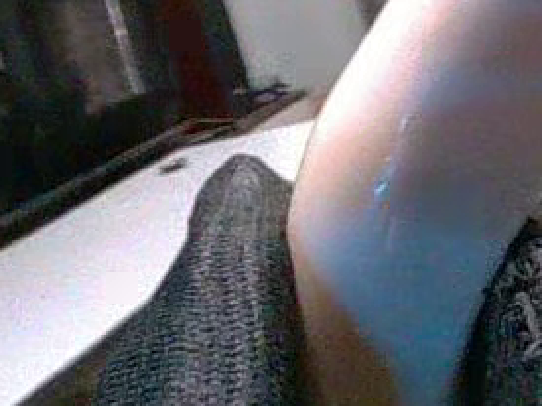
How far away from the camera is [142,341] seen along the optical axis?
0.07 meters

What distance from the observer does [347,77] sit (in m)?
0.08

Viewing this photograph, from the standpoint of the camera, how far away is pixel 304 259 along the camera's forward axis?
0.07 meters

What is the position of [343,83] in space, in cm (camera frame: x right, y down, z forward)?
(0.7, -1.2, 7.7)

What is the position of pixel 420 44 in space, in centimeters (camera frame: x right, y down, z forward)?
(1.3, -1.4, 6.9)

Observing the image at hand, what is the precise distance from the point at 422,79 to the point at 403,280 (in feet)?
0.06

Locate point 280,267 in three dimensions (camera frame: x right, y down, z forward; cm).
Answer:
(0.1, 0.6, 7.5)

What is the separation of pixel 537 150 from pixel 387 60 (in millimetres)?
15

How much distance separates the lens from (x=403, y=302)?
0.07m

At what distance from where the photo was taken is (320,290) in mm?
74

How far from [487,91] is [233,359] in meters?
0.03

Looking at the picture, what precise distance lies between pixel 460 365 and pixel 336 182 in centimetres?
2.0

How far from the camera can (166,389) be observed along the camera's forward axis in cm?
6.2

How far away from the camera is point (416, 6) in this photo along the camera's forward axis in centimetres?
7.0

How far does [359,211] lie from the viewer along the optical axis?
0.07 meters

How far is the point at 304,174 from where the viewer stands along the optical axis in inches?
3.08

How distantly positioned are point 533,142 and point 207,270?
3.1 cm
